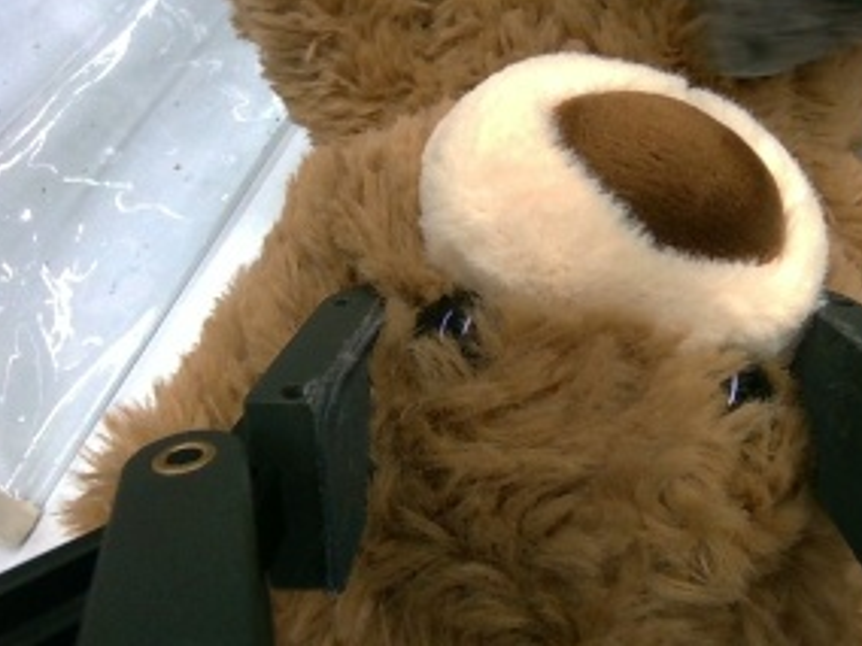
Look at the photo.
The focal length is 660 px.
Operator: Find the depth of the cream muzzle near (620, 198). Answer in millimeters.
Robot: Depth: 83 millimeters.
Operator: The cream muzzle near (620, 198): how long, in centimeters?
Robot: 5.6 centimeters end to end.
